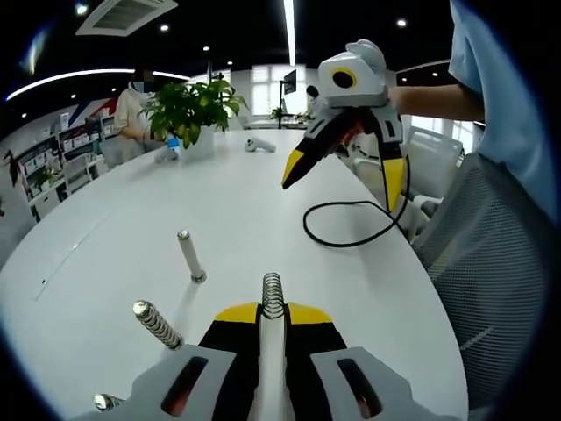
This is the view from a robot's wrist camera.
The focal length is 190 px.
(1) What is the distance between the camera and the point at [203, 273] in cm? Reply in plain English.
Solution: The depth is 17.8 cm.
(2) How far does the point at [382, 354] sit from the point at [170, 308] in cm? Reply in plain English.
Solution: It comes to 19.2 cm.
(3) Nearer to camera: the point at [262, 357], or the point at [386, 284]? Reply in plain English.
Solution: The point at [262, 357] is the nearer one.
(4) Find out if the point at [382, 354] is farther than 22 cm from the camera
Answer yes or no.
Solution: no
